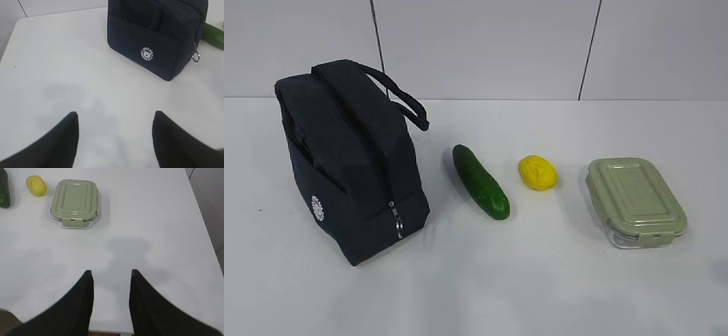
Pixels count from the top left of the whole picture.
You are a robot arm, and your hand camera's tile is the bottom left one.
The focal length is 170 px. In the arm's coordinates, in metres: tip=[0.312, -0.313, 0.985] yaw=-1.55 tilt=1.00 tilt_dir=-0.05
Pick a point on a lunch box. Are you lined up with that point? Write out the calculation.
Lunch box: at (74, 202)
Going straight down, the gripper lands at: (96, 327)
Error right in the image ≈ -0.063 m
Error up in the image ≈ 0.261 m
Image right, in the arm's axes = (cos(yaw), sin(yaw)) = (cos(-1.55), sin(-1.55)) = (0.021, -1.000)
Image up, in the arm's axes = (-sin(yaw), cos(yaw)) = (1.000, 0.021)
Move = error right × image right + error up × image up = -0.063 × (0.021, -1.000) + 0.261 × (1.000, 0.021) = (0.260, 0.068) m
New position = tip + move = (0.312, -0.313) + (0.260, 0.068) = (0.572, -0.245) m
Length of the move = √(0.260² + 0.068²) = 0.269 m
Lined up (within 0.02 m)? 0.269 ≥ 0.02, so no
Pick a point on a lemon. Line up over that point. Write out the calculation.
Lemon: at (36, 185)
Going straight down, the gripper lands at: (96, 327)
Error right in the image ≈ -0.169 m
Error up in the image ≈ 0.341 m
Image right, in the arm's axes = (cos(yaw), sin(yaw)) = (cos(-1.55), sin(-1.55)) = (0.021, -1.000)
Image up, in the arm's axes = (-sin(yaw), cos(yaw)) = (1.000, 0.021)
Move = error right × image right + error up × image up = -0.169 × (0.021, -1.000) + 0.341 × (1.000, 0.021) = (0.337, 0.176) m
New position = tip + move = (0.312, -0.313) + (0.337, 0.176) = (0.649, -0.137) m
Length of the move = √(0.337² + 0.176²) = 0.380 m
Lined up before the move (within 0.02 m)? 0.380 ≥ 0.02, so no
